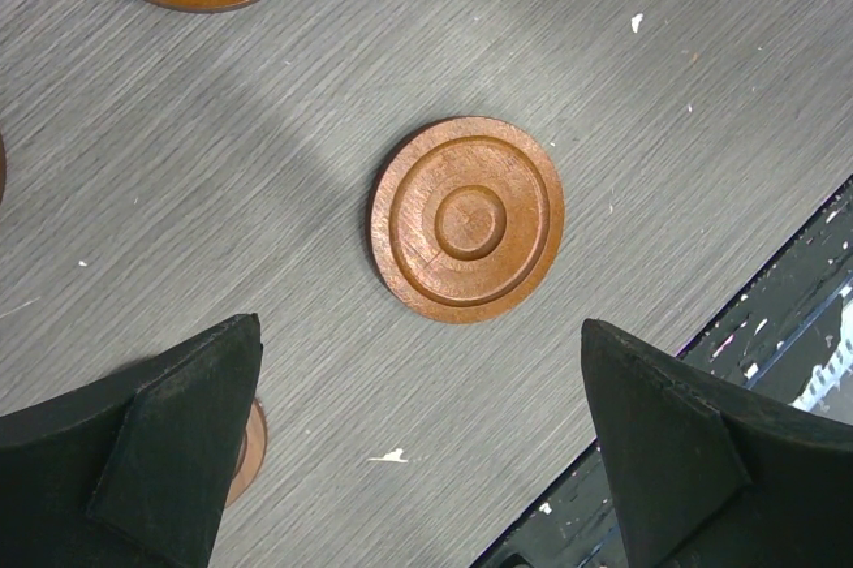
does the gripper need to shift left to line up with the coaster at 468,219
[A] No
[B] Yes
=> [A]
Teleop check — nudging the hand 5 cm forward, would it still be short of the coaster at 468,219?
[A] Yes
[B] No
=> [A]
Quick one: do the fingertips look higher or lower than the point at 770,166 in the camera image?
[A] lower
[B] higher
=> [A]
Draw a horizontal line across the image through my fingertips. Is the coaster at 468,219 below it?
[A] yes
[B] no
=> [B]
